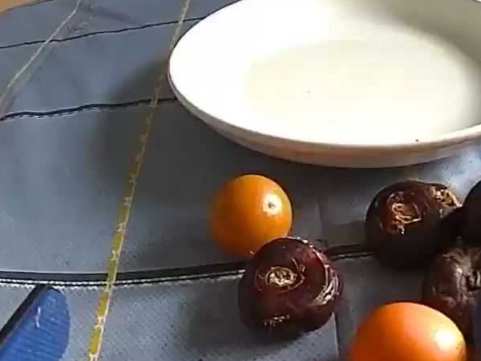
Question: Jaw opening for the smaller orange at (252, 212)? Answer in mm.
Answer: About 38 mm.

Question: How wide should I open the fingers to get around the dark brown fruit at (292, 289)? Answer in mm.
Answer: About 40 mm.

Question: Out of the white plate at (337, 75) and the smaller orange at (252, 212), which one is the farther away?
Answer: The white plate.

Question: How far is the white plate at (337, 75) located from the smaller orange at (252, 212)? Answer in mm.
Answer: About 170 mm.

